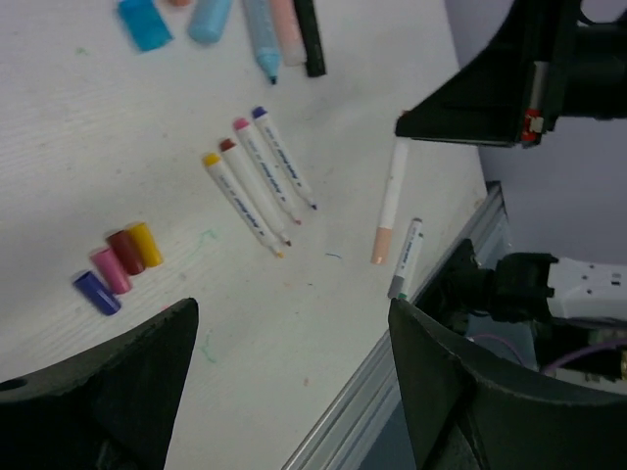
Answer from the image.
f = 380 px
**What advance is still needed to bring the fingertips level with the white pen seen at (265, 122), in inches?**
8.6 inches or so.

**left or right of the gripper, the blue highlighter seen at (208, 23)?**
From what I can see, left.

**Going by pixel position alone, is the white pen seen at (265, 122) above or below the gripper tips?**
In the photo, the white pen seen at (265, 122) is above the gripper tips.

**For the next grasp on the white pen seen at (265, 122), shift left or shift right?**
The white pen seen at (265, 122)? left.

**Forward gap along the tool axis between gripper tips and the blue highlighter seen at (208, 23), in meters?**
0.231 meters in the pointing direction.

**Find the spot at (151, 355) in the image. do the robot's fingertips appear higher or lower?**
In the image, the robot's fingertips appear higher than the spot at (151, 355).

